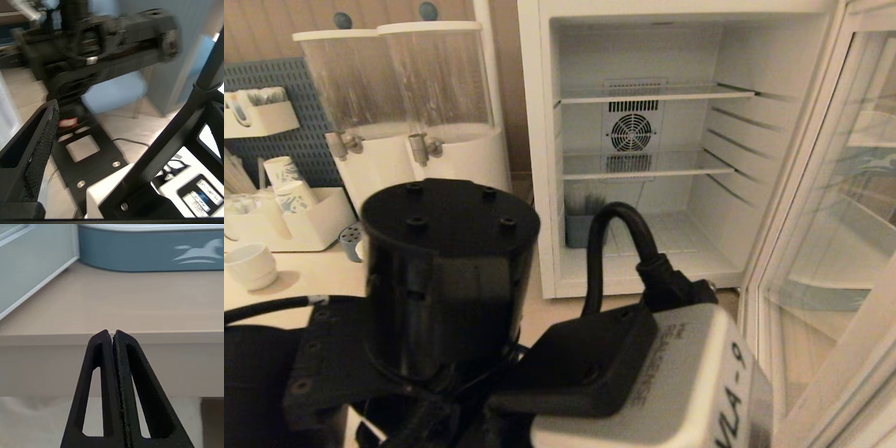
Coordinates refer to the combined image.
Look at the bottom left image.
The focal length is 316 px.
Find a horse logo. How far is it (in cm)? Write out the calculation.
Location: (197, 250)
Edge pixels: (174, 258), (215, 250)
Span in the image = √((215 - 174)² + (258 - 250)²) = 42 px
Real span ≈ 4.9 cm
Distance = focal length · real span / span in the image = 316 · 4.9 / 42 = 36.9 cm
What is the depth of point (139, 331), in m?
0.309
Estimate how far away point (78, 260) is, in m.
0.437
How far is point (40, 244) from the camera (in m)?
0.337
